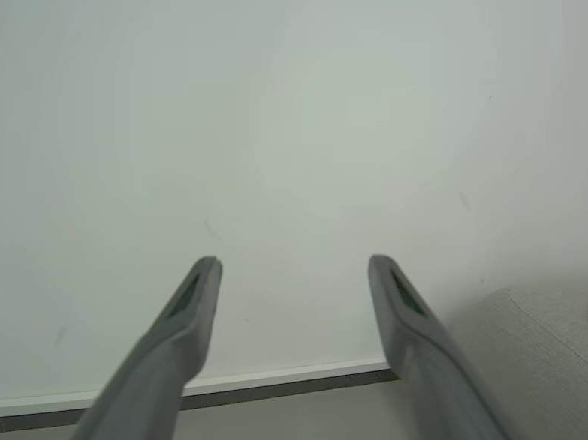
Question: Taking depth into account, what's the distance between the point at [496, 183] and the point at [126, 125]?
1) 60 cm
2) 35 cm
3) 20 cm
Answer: 1

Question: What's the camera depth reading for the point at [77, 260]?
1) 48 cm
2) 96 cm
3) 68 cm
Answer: 1

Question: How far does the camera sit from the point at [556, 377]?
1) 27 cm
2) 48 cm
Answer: 2

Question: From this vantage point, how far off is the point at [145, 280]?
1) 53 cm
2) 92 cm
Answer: 1

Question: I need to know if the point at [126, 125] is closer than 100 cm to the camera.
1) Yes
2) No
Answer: 1

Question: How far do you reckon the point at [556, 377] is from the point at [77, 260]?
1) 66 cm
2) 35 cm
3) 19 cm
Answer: 1

